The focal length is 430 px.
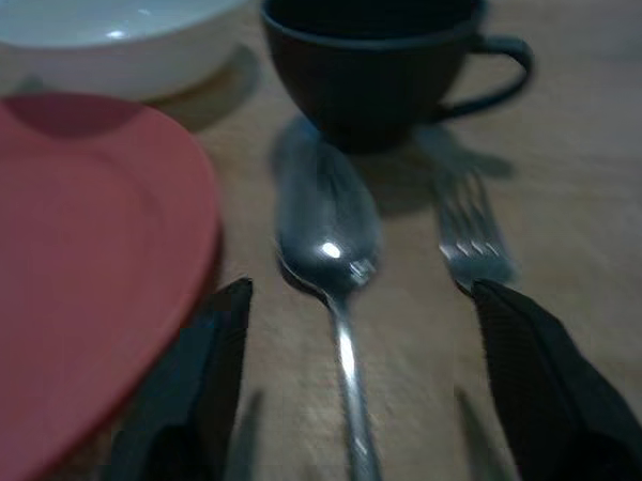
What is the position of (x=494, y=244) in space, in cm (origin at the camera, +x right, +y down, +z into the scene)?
(6.6, 0.1, 16.8)

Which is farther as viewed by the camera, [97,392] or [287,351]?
[287,351]

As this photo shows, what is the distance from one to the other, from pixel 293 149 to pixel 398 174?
5.2 centimetres

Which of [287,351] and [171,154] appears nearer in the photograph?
[287,351]

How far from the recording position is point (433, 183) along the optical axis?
0.20 metres

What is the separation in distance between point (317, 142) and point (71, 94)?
0.400ft

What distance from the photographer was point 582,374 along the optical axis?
0.239 feet

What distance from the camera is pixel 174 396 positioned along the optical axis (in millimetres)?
68

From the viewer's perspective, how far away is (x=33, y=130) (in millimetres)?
208

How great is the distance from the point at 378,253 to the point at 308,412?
6.3 centimetres

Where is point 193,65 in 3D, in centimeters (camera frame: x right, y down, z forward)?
(-7.0, -9.6, 23.8)

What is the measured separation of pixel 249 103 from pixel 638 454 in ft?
0.75

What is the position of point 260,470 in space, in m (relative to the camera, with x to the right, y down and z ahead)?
(-0.016, 0.062, 0.119)

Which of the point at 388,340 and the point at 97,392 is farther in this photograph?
the point at 388,340

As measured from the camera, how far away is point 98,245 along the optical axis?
0.17 m

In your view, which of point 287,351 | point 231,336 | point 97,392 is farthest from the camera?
point 287,351

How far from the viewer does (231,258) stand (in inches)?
6.70

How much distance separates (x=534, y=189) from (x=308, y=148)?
0.10 metres

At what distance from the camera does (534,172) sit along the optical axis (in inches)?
7.72

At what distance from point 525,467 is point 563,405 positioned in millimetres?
19

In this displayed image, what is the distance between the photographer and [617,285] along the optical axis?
154 mm

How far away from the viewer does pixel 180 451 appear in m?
0.07

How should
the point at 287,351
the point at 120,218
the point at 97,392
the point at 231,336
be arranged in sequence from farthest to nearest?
1. the point at 120,218
2. the point at 287,351
3. the point at 97,392
4. the point at 231,336
